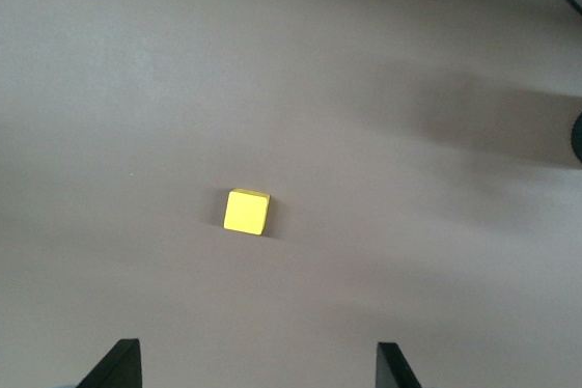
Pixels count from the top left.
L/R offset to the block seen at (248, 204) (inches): 1.5 to the left
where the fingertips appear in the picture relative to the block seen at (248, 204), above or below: below
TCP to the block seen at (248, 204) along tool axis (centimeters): 35.8
